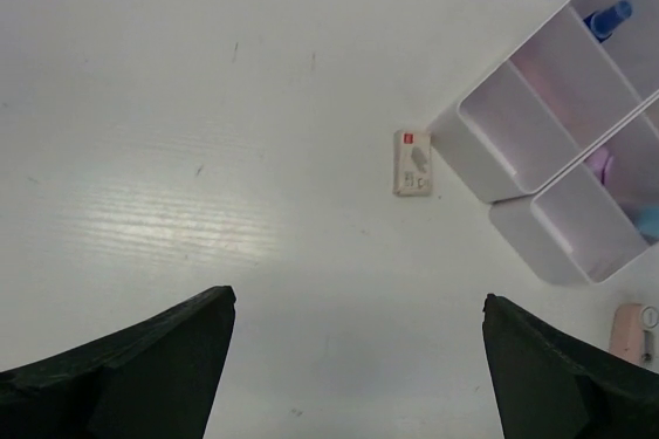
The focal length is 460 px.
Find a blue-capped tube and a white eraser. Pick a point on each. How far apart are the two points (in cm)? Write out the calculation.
Blue-capped tube: at (609, 18), depth ≈ 32.2 cm
White eraser: at (410, 162), depth ≈ 39.5 cm
Offset in the image plane ≈ 16.2 cm
Depth offset = 39.5 − 32.2 = 7.3 cm
Straight-line distance = √(offset in the image plane² + depth offset²) = √(16.2² + 7.3²) = 17.8 cm
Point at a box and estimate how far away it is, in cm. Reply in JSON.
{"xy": [533, 247], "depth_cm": 40.6}
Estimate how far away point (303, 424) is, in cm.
38.0
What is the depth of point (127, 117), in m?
0.351
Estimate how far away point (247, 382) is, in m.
0.369
